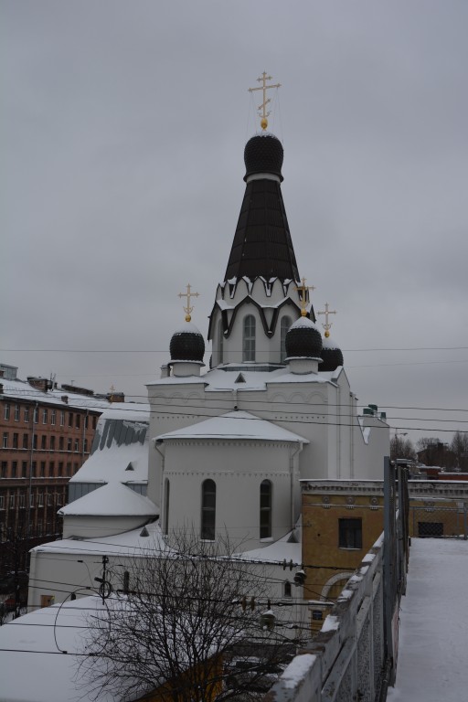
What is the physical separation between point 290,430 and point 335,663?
992 inches

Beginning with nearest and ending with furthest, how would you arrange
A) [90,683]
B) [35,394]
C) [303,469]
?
[90,683] < [303,469] < [35,394]

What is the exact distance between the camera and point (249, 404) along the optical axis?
28344 mm

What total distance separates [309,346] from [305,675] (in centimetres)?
2644

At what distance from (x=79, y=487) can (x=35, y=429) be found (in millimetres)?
14320

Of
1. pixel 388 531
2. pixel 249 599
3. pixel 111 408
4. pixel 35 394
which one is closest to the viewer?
pixel 388 531

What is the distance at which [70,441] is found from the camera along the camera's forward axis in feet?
171

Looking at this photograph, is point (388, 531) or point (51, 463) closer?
point (388, 531)

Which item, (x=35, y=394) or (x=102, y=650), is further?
(x=35, y=394)

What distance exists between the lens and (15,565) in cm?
3212

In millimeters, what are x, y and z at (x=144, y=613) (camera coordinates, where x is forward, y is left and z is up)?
(13430, 1794, -5290)

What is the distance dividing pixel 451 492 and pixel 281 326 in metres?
12.6

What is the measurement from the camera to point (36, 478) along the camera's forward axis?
150ft

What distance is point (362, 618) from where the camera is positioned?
11.8 ft

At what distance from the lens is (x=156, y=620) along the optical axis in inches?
523

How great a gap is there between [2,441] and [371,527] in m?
27.6

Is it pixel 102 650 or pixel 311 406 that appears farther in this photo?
pixel 311 406

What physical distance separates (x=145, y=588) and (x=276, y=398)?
396 inches

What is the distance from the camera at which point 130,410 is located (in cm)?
3647

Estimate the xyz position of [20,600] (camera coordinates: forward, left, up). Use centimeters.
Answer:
(3228, 1033, -1205)

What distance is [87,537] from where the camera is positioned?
27734 mm

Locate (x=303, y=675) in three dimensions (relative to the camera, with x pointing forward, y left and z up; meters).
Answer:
(2.08, -0.22, -1.01)

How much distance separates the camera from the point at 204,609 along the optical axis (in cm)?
1331
